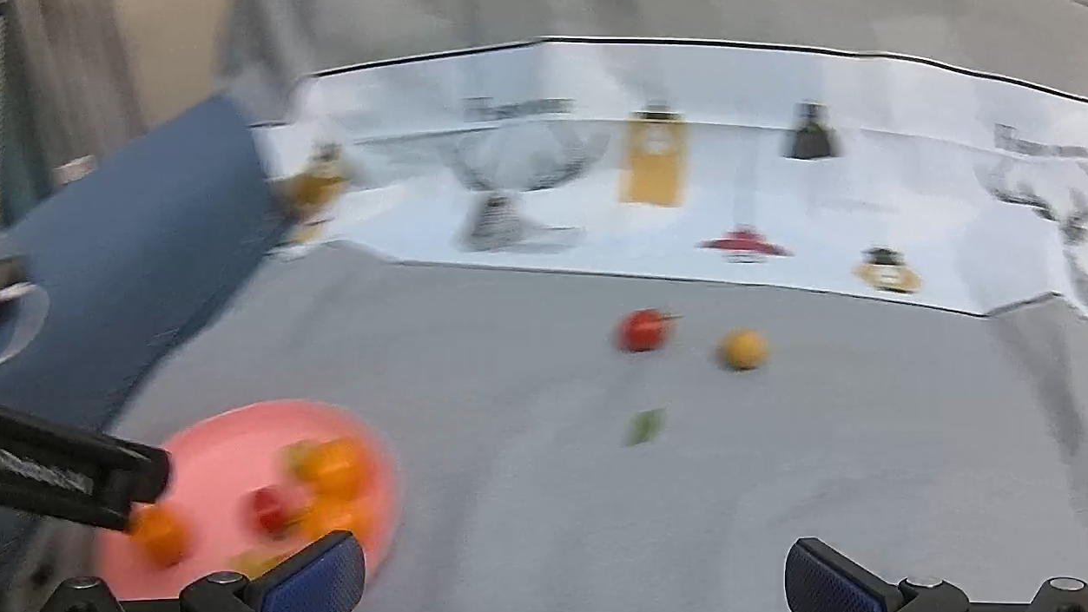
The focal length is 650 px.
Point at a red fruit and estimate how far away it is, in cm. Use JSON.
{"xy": [641, 329], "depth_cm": 48.1}
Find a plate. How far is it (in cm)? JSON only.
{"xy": [222, 457], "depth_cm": 40.0}
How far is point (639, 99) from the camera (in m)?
0.636
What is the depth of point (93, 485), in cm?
11.6
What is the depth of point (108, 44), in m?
0.776
